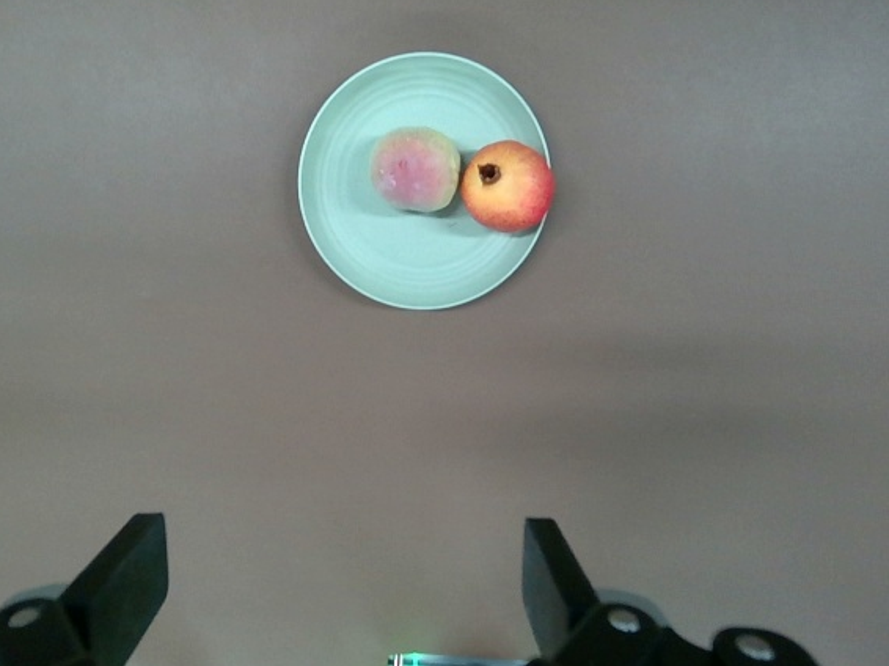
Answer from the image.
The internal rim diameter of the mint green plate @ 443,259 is 21.0 cm.
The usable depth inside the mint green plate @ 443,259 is 1.4 cm.
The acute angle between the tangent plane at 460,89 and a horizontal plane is 13 degrees.
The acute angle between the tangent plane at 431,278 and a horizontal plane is 13 degrees.
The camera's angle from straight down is 14 degrees.
